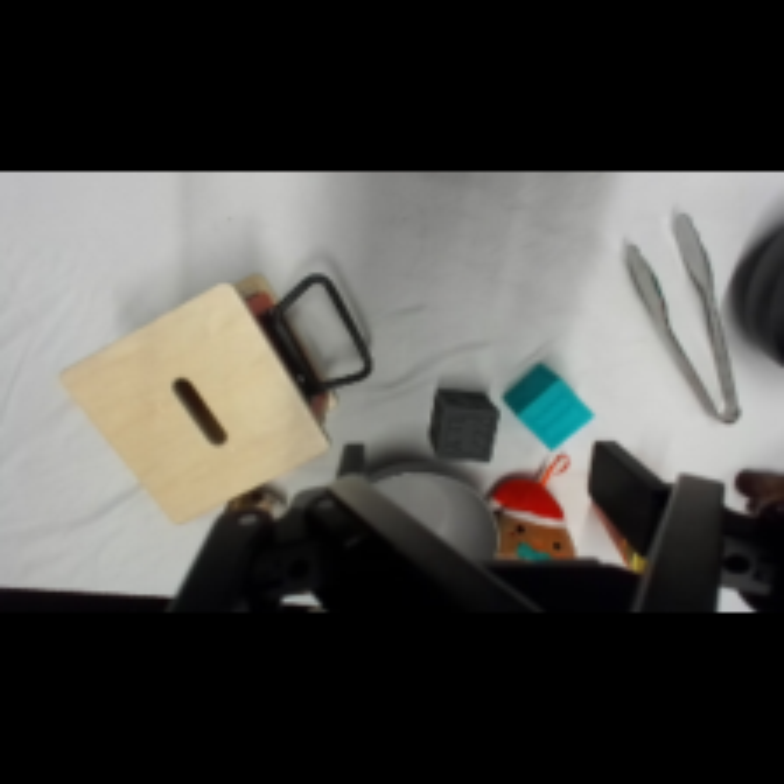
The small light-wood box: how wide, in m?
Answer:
0.151
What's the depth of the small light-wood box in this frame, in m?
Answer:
0.332
